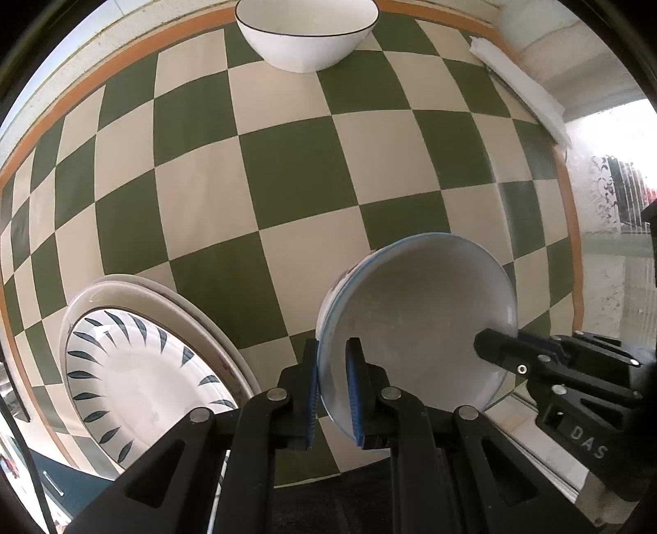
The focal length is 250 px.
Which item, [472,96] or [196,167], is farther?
[472,96]

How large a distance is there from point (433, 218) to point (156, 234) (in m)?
0.240

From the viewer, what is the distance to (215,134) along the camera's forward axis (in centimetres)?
17.3

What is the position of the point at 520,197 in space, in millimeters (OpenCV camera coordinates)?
(219, -94, 219)

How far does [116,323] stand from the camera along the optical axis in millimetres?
144

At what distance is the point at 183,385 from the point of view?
164 mm

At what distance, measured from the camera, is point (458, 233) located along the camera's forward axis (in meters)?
0.209

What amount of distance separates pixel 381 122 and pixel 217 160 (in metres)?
0.145

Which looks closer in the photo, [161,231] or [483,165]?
[161,231]

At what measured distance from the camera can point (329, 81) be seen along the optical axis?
18.0cm

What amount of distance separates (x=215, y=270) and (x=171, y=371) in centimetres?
9.1

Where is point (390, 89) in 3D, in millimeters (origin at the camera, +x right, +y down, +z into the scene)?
(58, -183, 188)

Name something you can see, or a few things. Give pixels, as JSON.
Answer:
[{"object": "bowl", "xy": [415, 312]}]

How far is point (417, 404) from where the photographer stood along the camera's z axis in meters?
0.068

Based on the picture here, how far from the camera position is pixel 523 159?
0.710 ft

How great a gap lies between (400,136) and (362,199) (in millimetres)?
74

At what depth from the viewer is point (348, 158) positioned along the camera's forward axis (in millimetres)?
190

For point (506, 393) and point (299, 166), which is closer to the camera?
point (299, 166)
